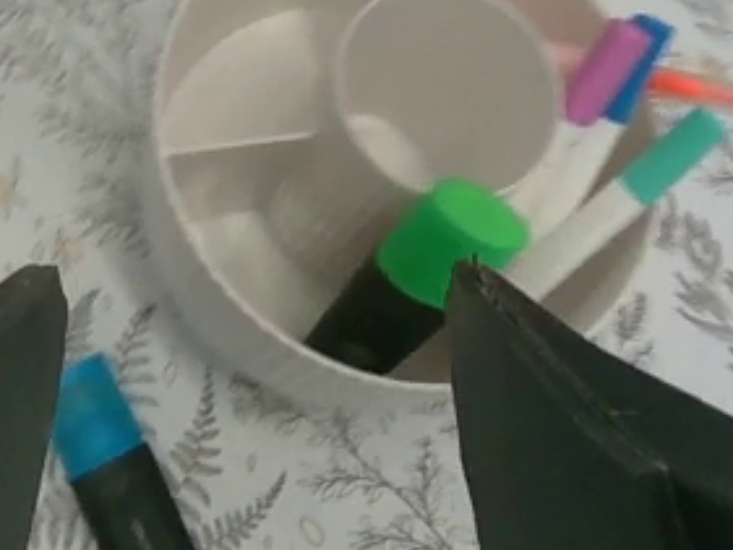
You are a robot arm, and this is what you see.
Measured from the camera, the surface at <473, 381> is 5.1 inches away.
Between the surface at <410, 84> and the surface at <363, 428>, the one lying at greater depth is the surface at <363, 428>.
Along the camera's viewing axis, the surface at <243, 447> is 13.7 inches out.
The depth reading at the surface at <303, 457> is 13.9 inches.
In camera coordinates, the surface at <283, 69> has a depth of 13.5 inches.
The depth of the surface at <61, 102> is 14.0 inches.
